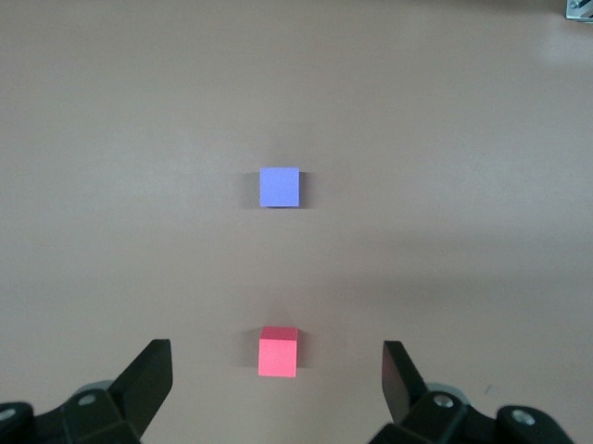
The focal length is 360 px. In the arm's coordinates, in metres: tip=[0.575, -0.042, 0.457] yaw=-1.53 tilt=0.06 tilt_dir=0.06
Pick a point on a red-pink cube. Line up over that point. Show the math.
Red-pink cube: at (278, 351)
Spot straight below the gripper: (294, 255)
Offset right in the picture ≈ -0.029 m
Offset up in the picture ≈ -0.152 m
Picture right, in the arm's axes = (cos(yaw), sin(yaw)) = (cos(-1.53), sin(-1.53)) = (0.041, -0.999)
Picture up, in the arm's axes = (-sin(yaw), cos(yaw)) = (0.999, 0.041)
Move = offset right × picture right + offset up × picture up = -0.029 × (0.041, -0.999) + (-0.152) × (0.999, 0.041) = (-0.153, 0.023) m
Goal = tip + move = (0.575, -0.042) + (-0.153, 0.023) = (0.422, -0.019) m
Length of the move = √((-0.153)² + 0.023²) = 0.155 m
Lined up before moving (within 0.02 m)? 0.155 ≥ 0.02, so no
